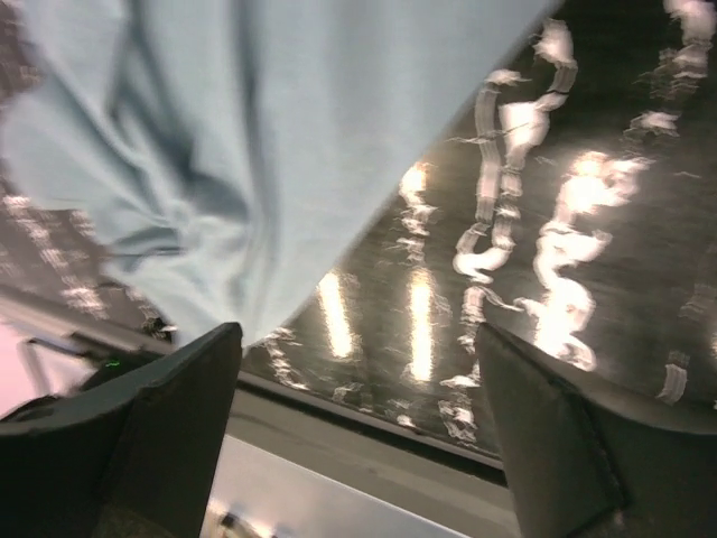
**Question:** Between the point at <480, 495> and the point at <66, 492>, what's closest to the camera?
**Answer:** point at <66, 492>

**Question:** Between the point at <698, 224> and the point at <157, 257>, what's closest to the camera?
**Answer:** point at <698, 224>

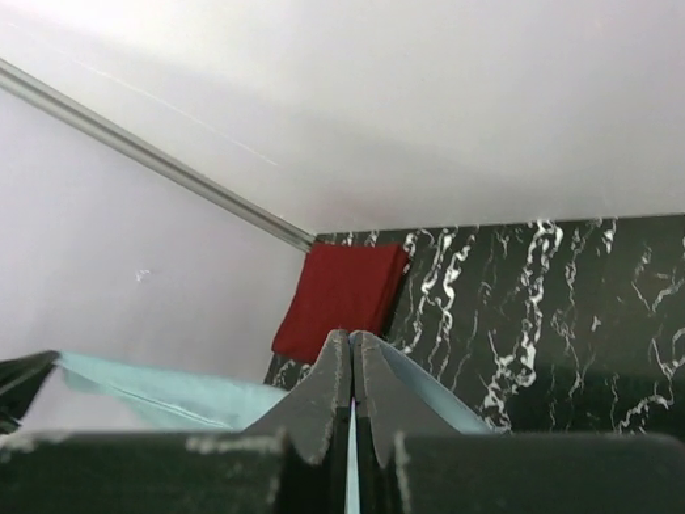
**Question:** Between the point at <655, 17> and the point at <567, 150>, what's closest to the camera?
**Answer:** point at <655, 17>

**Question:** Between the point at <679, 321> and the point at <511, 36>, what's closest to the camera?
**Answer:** point at <511, 36>

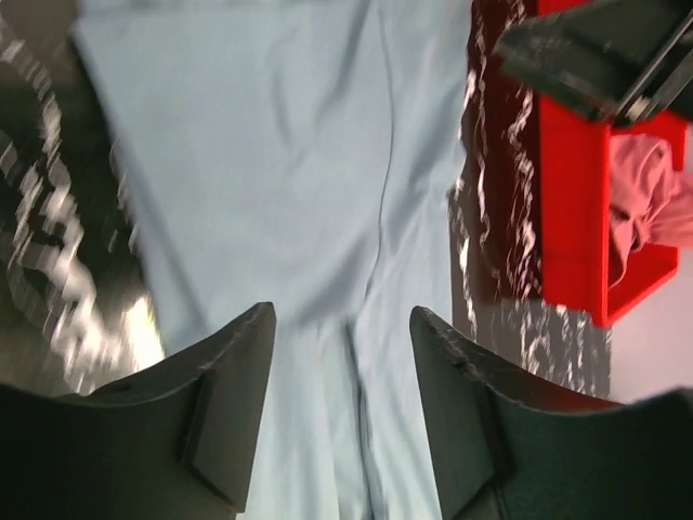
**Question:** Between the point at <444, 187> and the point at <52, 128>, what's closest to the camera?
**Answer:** point at <52, 128>

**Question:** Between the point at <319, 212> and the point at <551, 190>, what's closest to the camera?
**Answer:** point at <319, 212>

